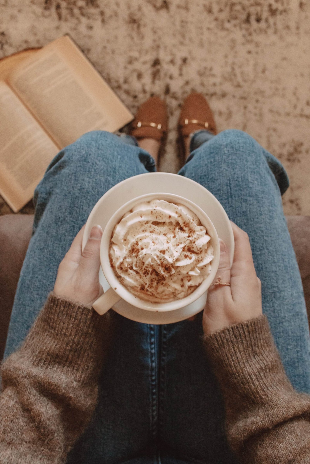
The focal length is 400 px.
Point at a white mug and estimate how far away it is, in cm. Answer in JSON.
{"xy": [126, 293], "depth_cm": 35.8}
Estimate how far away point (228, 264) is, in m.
0.396
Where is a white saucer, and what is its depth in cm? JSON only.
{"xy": [150, 188], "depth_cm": 41.6}
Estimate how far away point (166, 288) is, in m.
0.357
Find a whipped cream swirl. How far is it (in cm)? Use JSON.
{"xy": [160, 251], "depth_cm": 35.0}
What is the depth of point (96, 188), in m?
0.484
